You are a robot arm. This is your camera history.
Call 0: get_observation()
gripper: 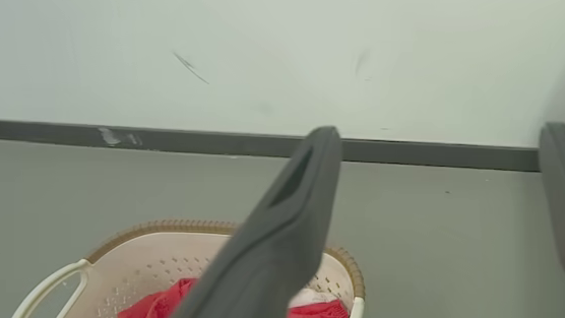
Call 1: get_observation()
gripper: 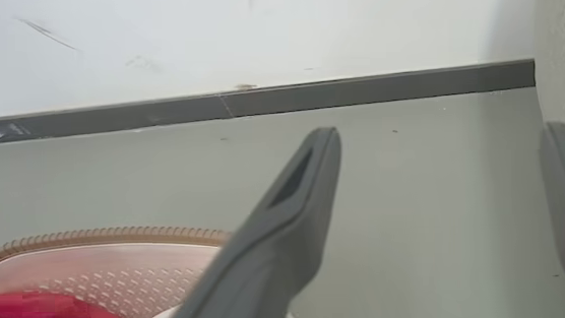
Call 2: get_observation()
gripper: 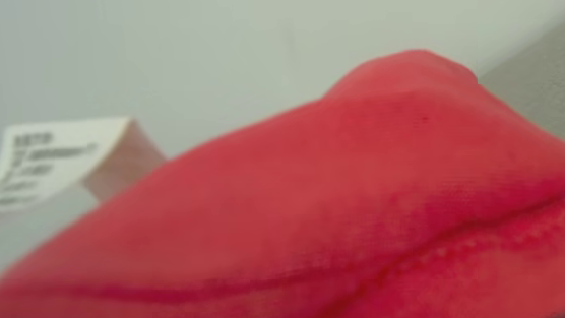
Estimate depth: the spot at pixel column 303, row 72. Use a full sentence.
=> The range from the camera to the spot at pixel column 303, row 72 is 49.9 cm.
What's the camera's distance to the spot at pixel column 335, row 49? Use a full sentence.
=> Along the camera's viewing axis, the spot at pixel column 335, row 49 is 49.2 cm out.
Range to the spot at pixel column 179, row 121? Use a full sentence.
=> By my estimate, the spot at pixel column 179, row 121 is 49.9 cm from the camera.
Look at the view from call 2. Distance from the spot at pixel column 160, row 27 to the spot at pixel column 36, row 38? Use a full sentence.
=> The 3D distance between the spot at pixel column 36, row 38 and the spot at pixel column 160, row 27 comes to 9.0 cm.
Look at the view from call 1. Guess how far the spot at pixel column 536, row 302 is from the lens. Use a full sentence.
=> The camera is separated from the spot at pixel column 536, row 302 by 42.8 cm.
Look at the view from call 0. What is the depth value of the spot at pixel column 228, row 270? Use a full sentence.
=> The distance between the lens and the spot at pixel column 228, row 270 is 7.8 cm.
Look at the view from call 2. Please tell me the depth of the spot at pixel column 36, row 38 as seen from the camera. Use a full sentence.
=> The distance from the camera to the spot at pixel column 36, row 38 is 43.9 cm.
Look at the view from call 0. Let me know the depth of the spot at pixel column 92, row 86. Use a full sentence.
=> Along the camera's viewing axis, the spot at pixel column 92, row 86 is 85.5 cm out.
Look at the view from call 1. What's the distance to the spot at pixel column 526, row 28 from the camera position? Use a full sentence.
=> Measured from the camera, the spot at pixel column 526, row 28 is 48.2 cm away.
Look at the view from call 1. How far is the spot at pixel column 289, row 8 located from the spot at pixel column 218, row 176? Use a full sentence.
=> As the crow flies, the spot at pixel column 289, row 8 to the spot at pixel column 218, row 176 is 22.8 cm.
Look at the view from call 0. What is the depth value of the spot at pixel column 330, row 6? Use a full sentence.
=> The spot at pixel column 330, row 6 is at a depth of 59.0 cm.
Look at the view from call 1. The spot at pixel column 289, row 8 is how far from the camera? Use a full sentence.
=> In camera coordinates, the spot at pixel column 289, row 8 has a depth of 52.8 cm.
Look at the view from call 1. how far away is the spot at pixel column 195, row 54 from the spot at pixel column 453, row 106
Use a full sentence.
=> In the real scene, the spot at pixel column 453, row 106 and the spot at pixel column 195, row 54 are separated by 31.3 cm, point to point.
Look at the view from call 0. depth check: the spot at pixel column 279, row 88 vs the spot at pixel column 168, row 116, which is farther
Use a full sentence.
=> Between the spot at pixel column 279, row 88 and the spot at pixel column 168, row 116, the object deeper in the scene is the spot at pixel column 168, row 116.
